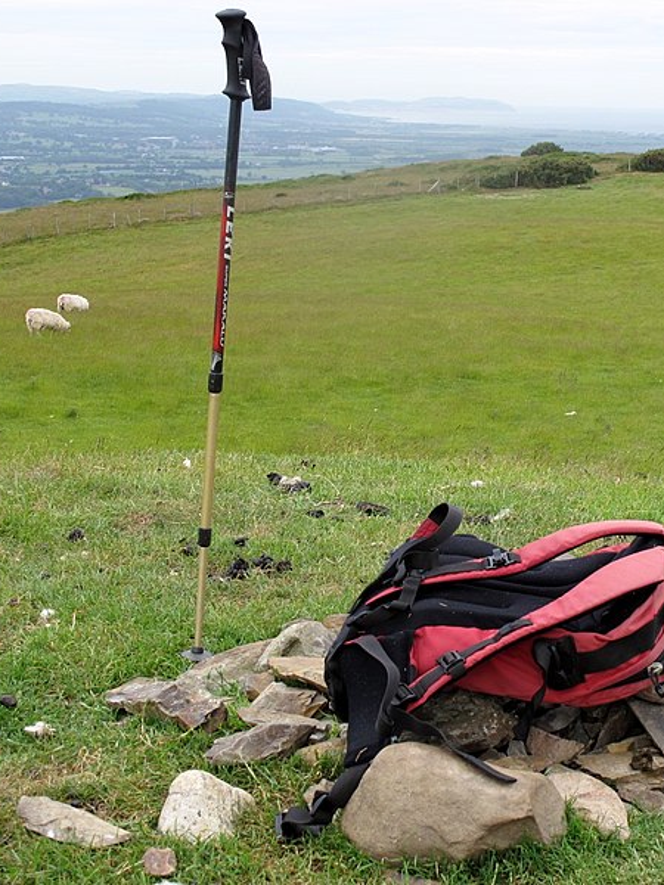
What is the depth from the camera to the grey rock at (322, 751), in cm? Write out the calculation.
Edges: (295, 757), (344, 740)
Physical span parallel to the image plane ≈ 25.3 cm
Apparent span = √((344 - 295)² + (757 - 740)²) = 52 px
Focal length ≈ 1070 px
Distance from the camera = focal length · physical span / apparent span = 1070 · 25.3 / 52 = 520.6 cm
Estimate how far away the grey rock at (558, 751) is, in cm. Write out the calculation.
Edges: (528, 733), (582, 752)
Physical span parallel to the image plane ≈ 28.2 cm
Apparent span = √((582 - 528)² + (752 - 733)²) = 57 px
Distance from the camera = focal length · physical span / apparent span = 1070 · 28.2 / 57 = 529.4 cm
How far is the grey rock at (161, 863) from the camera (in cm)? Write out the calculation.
Edges: (142, 863), (176, 863)
Physical span parallel to the image plane ≈ 14.2 cm
Apparent span = 176 - 142 = 34 px
Distance from the camera = focal length · physical span / apparent span = 1070 · 14.2 / 34 = 446.9 cm
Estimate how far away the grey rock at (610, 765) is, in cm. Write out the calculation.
Edges: (580, 769), (633, 767)
Physical span parallel to the image plane ≈ 26.3 cm
Apparent span = √((633 - 580)² + (769 - 767)²) = 53 px
Distance from the camera = focal length · physical span / apparent span = 1070 · 26.3 / 53 = 531.0 cm
